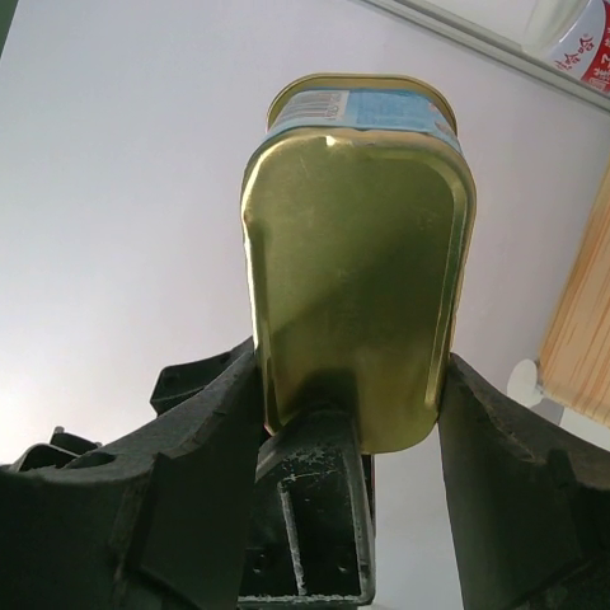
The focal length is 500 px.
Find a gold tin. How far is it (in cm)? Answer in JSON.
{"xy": [359, 215], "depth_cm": 11.3}
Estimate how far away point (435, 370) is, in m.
0.133
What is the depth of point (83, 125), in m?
0.705
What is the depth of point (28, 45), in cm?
68.6
